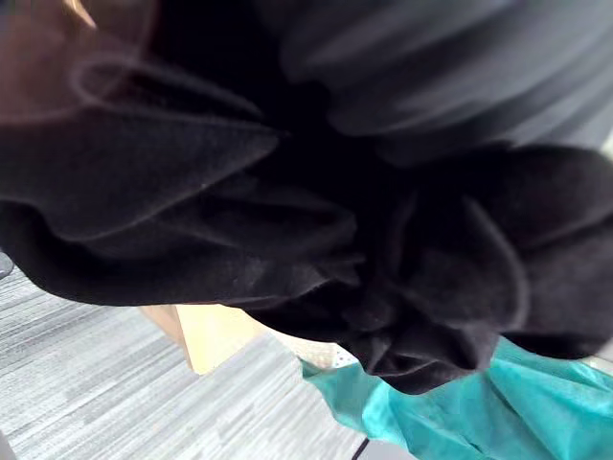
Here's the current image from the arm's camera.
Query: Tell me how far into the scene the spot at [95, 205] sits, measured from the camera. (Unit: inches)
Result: Maybe 2.6 in.
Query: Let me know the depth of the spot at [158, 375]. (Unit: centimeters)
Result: The spot at [158, 375] sits about 78.1 cm away.
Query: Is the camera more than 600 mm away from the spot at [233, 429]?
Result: Yes
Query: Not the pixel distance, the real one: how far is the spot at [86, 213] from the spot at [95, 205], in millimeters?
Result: 3 mm or so.
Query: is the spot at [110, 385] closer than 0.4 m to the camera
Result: No
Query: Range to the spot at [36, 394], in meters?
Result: The spot at [36, 394] sits about 0.594 m away.
